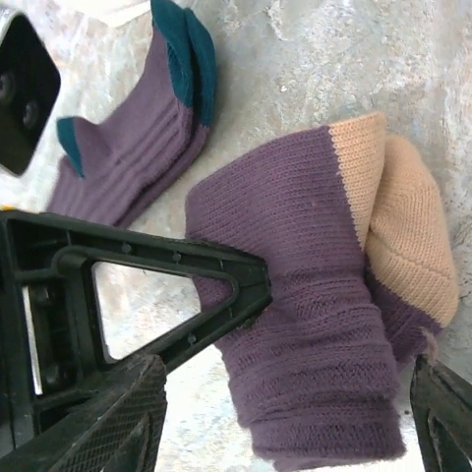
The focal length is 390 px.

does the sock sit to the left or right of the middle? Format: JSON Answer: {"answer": "right"}
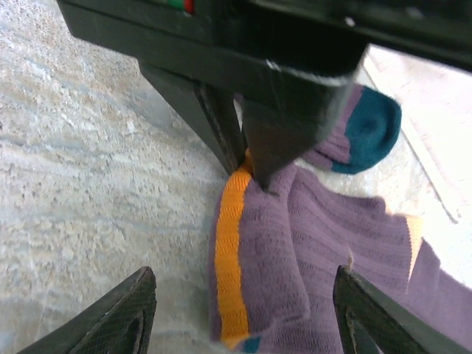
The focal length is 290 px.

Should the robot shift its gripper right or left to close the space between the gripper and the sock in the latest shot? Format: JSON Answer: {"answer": "right"}
